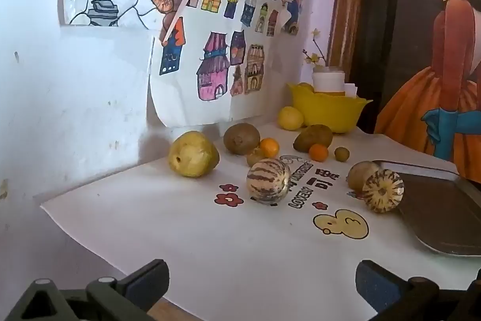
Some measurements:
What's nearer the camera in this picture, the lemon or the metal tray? metal tray
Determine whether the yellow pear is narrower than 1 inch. No.
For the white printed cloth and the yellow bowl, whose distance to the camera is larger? yellow bowl
